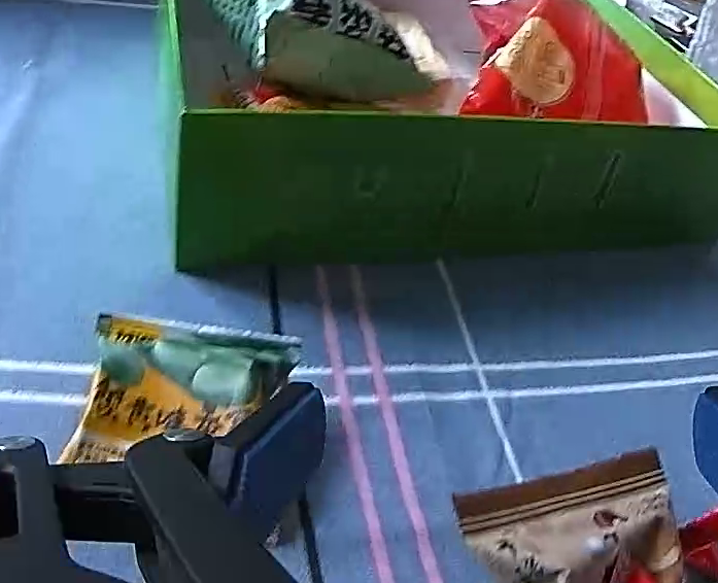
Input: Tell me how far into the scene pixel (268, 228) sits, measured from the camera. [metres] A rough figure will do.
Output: 0.29
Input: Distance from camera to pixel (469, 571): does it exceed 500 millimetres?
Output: no
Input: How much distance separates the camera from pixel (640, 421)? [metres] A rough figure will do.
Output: 0.27
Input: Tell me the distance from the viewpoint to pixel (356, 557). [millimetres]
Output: 216
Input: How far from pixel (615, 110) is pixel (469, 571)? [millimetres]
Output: 251
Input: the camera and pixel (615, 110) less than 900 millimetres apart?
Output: yes
